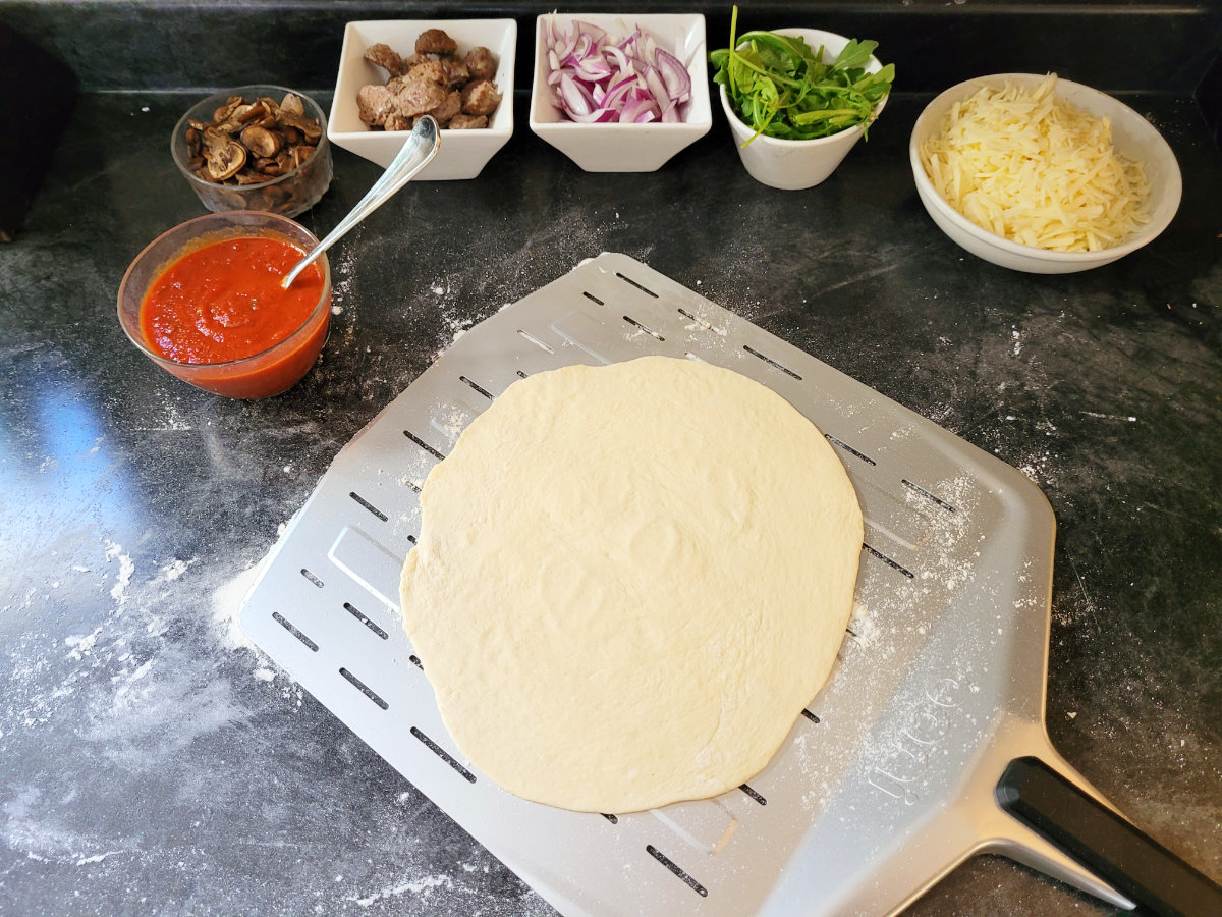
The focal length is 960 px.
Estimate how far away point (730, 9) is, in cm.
74.8
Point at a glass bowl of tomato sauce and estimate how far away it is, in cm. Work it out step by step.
Position in the image: (228, 304)
Opposite edges: (118, 291), (329, 313)
Apparent size = sqrt((329 - 118)^2 + (313 - 291)^2) = 212 px
Actual size ≈ 14.2 cm
Distance from the camera = focal length * actual size / apparent size = 960 * 14.2 / 212 = 64.3 cm
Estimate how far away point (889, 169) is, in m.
0.772
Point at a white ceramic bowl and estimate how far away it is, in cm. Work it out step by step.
Position in the image: (1125, 145)
Opposite edges: (912, 176), (1179, 178)
Apparent size = sqrt((1179 - 912)^2 + (178 - 176)^2) = 267 px
Actual size ≈ 19.2 cm
Distance from the camera = focal length * actual size / apparent size = 960 * 19.2 / 267 = 69.0 cm
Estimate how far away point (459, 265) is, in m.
0.735
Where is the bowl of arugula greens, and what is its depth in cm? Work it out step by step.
Position in the image: (799, 100)
Opposite edges: (726, 115), (892, 78)
Apparent size = sqrt((892 - 726)^2 + (115 - 78)^2) = 170 px
Actual size ≈ 12.3 cm
Distance from the camera = focal length * actual size / apparent size = 960 * 12.3 / 170 = 69.5 cm
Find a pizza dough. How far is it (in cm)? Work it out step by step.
Position in the image: (631, 581)
Opposite edges: (475, 764), (786, 405)
Apparent size = sqrt((786 - 475)^2 + (764 - 405)^2) = 475 px
Actual size ≈ 29.1 cm
Distance from the camera = focal length * actual size / apparent size = 960 * 29.1 / 475 = 58.8 cm
